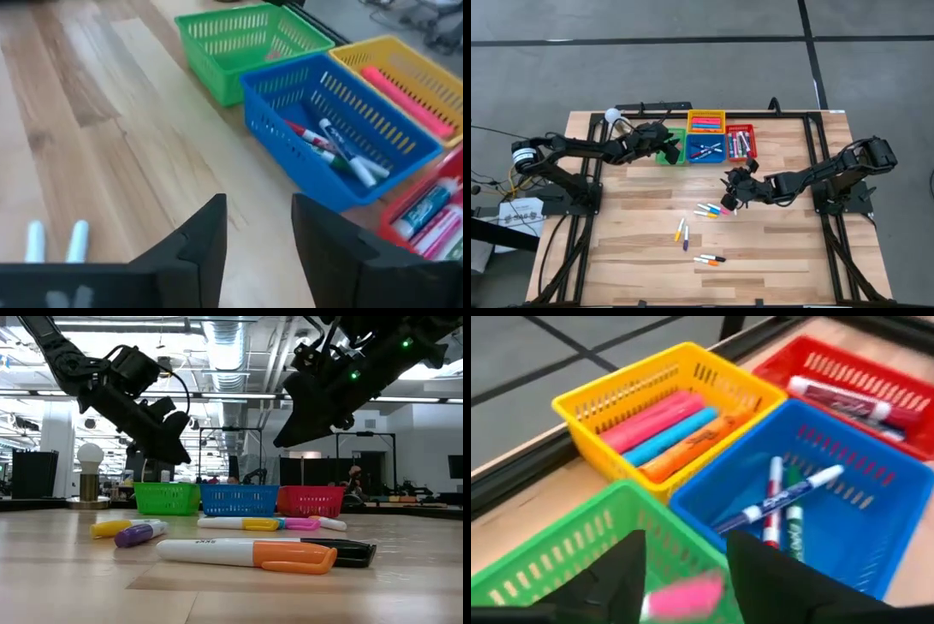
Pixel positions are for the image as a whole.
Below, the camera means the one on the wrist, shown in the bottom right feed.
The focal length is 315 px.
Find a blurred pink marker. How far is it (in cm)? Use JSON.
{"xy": [682, 599], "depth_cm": 16.0}
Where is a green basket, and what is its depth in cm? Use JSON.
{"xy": [548, 563], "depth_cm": 16.9}
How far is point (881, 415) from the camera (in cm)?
29.2
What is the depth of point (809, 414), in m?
0.245
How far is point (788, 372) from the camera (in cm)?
32.9
